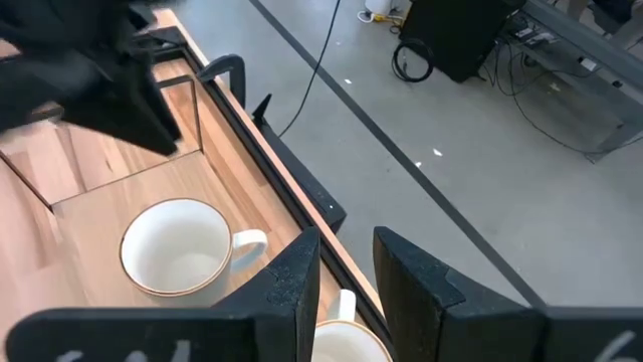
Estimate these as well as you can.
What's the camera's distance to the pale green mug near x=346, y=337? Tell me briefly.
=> The camera is 11.0 in from the pale green mug near x=346, y=337.
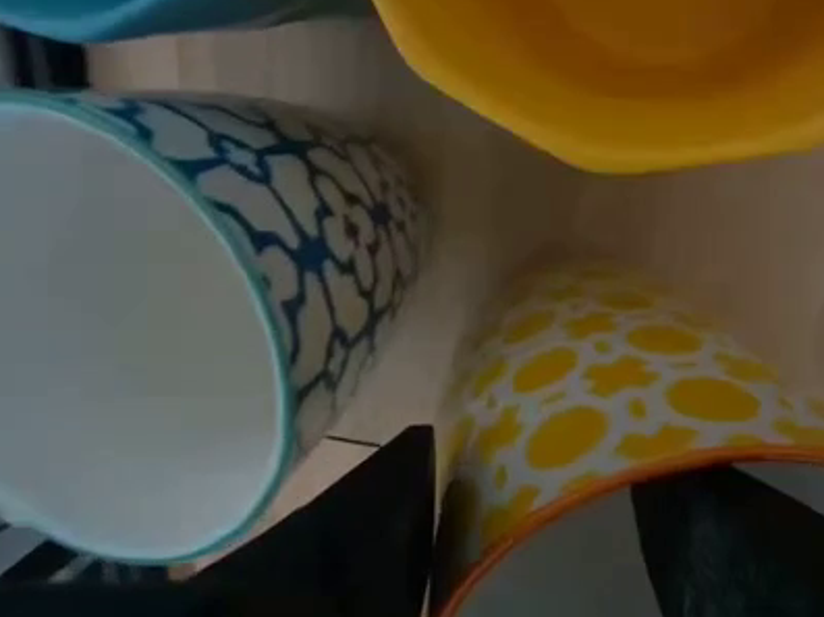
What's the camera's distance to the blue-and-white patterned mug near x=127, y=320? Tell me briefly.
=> The camera is 4.1 in from the blue-and-white patterned mug near x=127, y=320.
